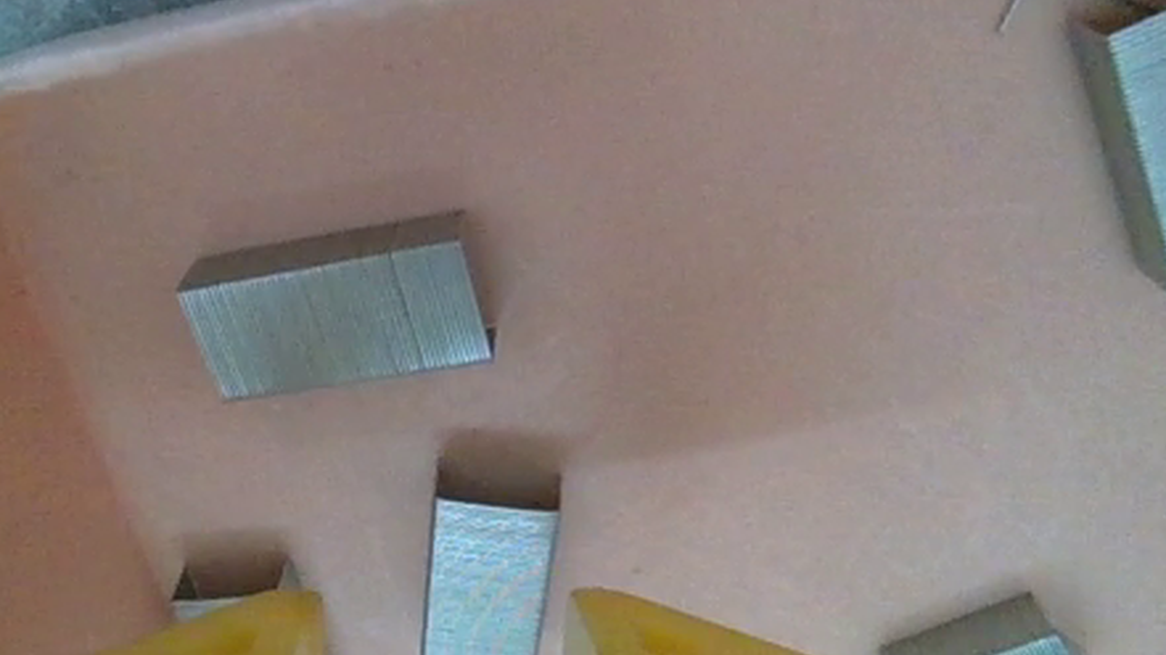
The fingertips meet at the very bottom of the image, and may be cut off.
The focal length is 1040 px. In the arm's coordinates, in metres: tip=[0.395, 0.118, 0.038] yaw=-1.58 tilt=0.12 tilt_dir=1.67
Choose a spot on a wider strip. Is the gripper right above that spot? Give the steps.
Wider strip: pixel (337, 307)
Where the gripper would land: (463, 534)
Gap right in the image ≈ -0.011 m
Gap up in the image ≈ 0.028 m
Image right, in the arm's axes = (cos(yaw), sin(yaw)) = (cos(-1.58), sin(-1.58)) = (-0.009, -1.000)
Image up, in the arm's axes = (-sin(yaw), cos(yaw)) = (1.000, -0.009)
Move = gap right * image right + gap up * image up = -0.011 * (-0.009, -1.000) + 0.028 * (1.000, -0.009) = (0.028, 0.011) m
Target = tip + move = (0.395, 0.118) + (0.028, 0.011) = (0.423, 0.129) m
Length of the move = sqrt(0.028^2 + 0.011^2) = 0.030 m
Lined up (within 0.02 m)? 0.030 >= 0.02, so no
